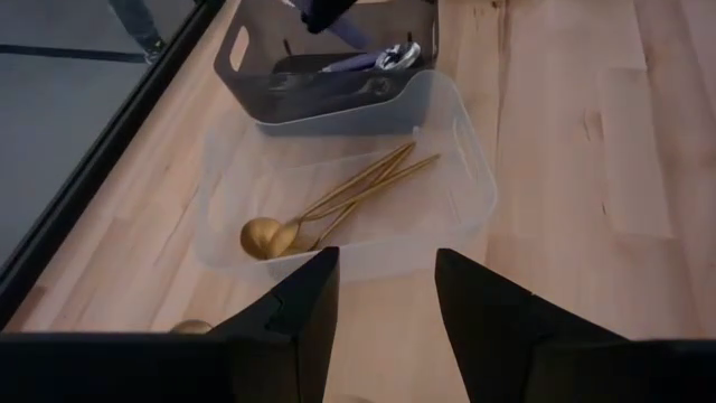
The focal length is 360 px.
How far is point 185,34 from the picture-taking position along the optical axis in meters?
0.469

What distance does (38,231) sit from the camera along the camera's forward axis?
1.089ft

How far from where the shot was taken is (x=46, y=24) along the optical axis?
7.456 feet

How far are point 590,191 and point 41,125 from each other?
2.336 meters

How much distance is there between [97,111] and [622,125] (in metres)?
2.151

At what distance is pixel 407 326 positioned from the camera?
0.266 m

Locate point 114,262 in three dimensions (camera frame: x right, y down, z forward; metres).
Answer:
(-0.222, 0.052, 0.324)

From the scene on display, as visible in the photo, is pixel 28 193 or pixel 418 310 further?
pixel 28 193

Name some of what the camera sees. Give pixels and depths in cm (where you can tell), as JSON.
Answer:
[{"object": "grey tray", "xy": [324, 91], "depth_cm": 32.3}, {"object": "clear box", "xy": [470, 178]}, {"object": "gold spoons", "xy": [324, 213], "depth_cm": 31.9}]

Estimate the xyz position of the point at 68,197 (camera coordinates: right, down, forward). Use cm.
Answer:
(-28.3, -0.7, 34.8)

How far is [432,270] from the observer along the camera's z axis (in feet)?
0.933

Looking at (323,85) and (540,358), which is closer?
(540,358)

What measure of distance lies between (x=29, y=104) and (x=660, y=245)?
2589mm

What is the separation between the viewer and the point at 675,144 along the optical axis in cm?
31.2

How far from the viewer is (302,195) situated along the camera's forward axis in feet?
1.099

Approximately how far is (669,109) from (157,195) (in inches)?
19.48

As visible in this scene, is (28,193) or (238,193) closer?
(238,193)

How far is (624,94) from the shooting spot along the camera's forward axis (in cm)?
34.6
